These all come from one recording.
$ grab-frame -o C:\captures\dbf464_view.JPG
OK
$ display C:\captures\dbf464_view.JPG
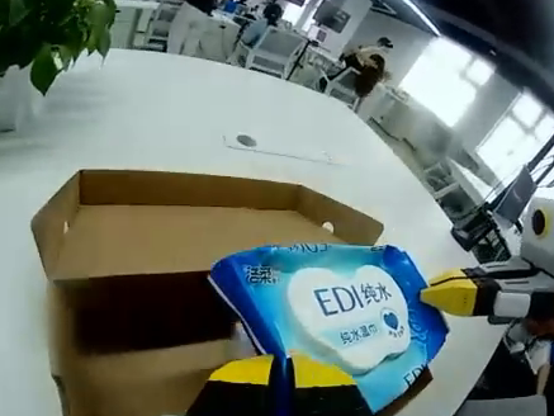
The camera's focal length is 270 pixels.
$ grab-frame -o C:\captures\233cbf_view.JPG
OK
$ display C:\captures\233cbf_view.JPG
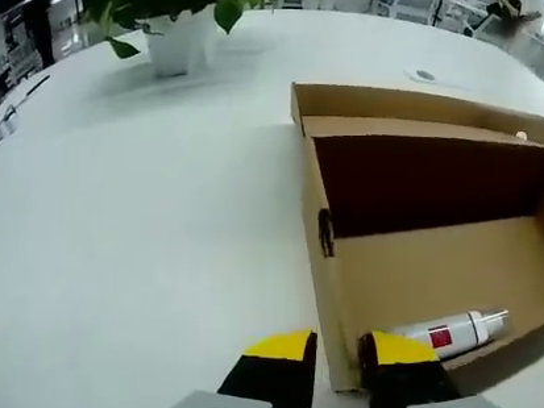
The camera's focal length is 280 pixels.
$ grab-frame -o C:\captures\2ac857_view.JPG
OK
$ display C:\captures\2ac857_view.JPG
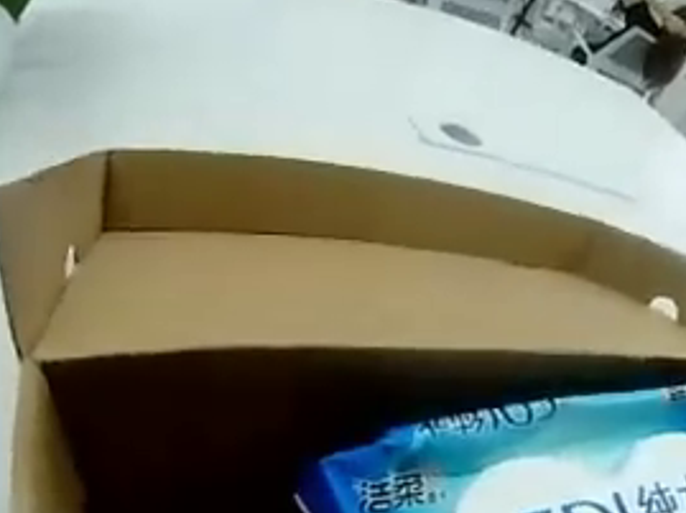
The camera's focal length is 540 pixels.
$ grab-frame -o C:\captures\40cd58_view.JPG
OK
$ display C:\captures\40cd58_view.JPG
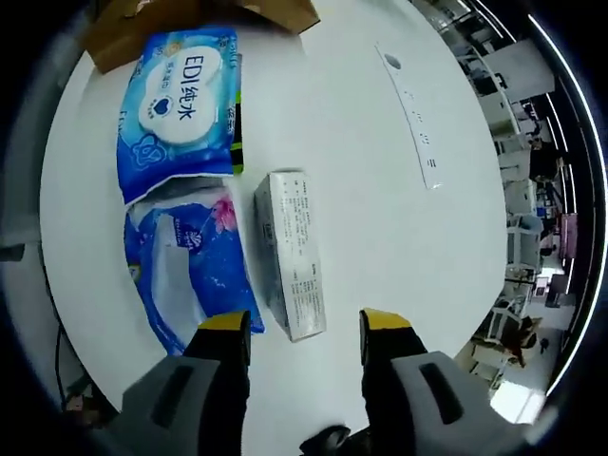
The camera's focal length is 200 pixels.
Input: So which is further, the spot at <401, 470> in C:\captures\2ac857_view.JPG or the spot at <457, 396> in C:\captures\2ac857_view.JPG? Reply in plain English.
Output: The farther one is the spot at <457, 396> in C:\captures\2ac857_view.JPG.
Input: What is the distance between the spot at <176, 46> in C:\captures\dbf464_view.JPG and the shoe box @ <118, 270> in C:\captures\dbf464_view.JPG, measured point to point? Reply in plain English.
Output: Approximately 274.1 cm.
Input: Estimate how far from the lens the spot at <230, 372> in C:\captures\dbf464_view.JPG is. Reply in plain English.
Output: About 8.6 cm from the camera.
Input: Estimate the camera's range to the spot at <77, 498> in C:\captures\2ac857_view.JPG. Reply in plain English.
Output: 12.1 cm, roughly.
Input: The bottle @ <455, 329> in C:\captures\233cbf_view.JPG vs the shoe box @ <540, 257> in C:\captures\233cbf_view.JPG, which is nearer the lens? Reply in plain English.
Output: The bottle is in front.
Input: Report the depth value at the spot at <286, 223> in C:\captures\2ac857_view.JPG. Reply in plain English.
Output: About 27.4 cm from the camera.
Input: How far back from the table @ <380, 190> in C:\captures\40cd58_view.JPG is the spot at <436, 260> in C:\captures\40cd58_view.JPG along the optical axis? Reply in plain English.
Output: Around 4.3 cm, I think.
